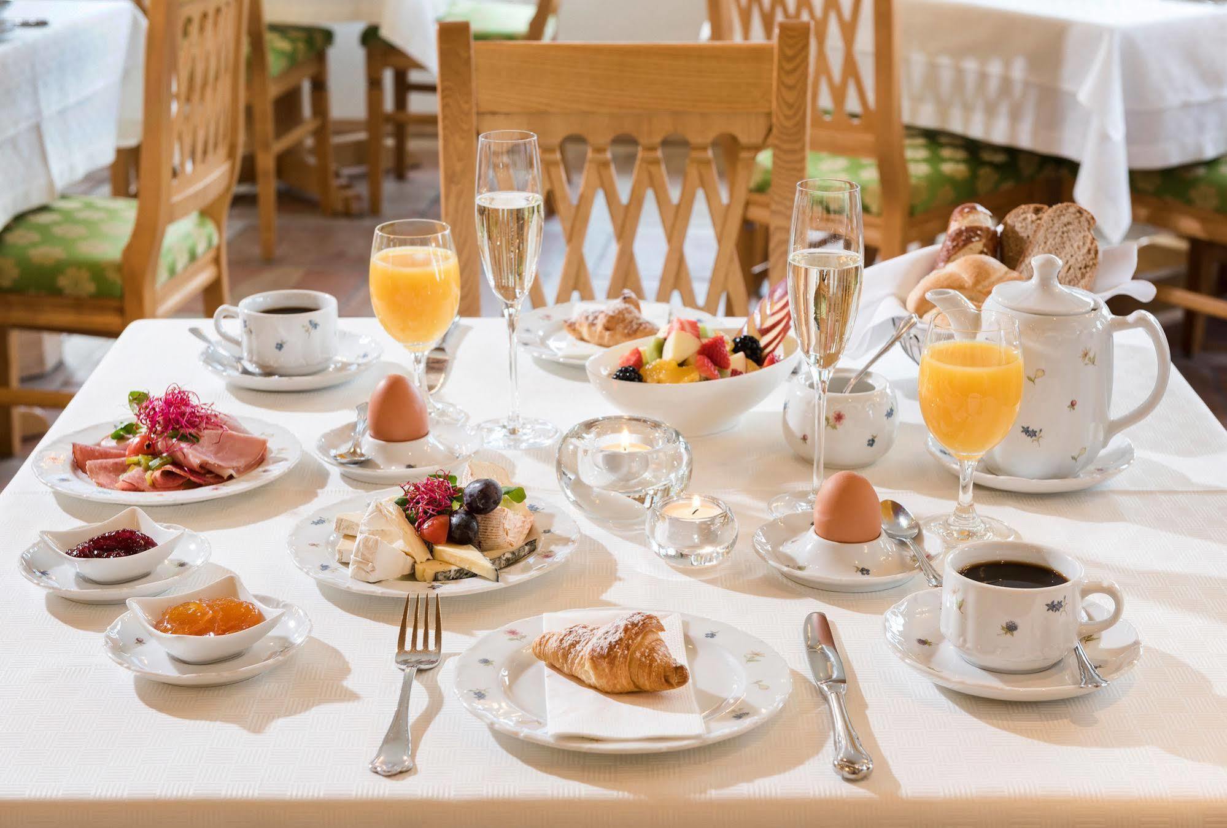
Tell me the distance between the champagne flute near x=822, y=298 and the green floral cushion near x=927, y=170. Somewhere around 1.66 m.
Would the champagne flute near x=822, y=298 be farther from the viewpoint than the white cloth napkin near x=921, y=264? No.
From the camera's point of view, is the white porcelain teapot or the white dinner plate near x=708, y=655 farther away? That's the white porcelain teapot.
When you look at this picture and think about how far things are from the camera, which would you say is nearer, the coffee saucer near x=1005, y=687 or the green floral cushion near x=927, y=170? Closer: the coffee saucer
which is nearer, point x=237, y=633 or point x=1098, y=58 Point x=237, y=633 is the nearer one.
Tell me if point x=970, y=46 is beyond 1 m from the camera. Yes.
